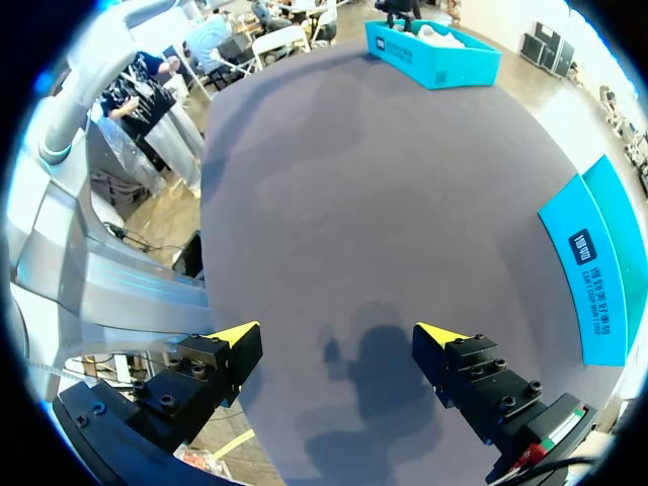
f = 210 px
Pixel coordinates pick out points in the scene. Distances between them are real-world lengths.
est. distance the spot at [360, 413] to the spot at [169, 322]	61.6 centimeters
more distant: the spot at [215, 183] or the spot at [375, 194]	the spot at [215, 183]
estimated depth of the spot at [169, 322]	48.6 centimeters
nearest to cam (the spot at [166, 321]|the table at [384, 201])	the table at [384, 201]
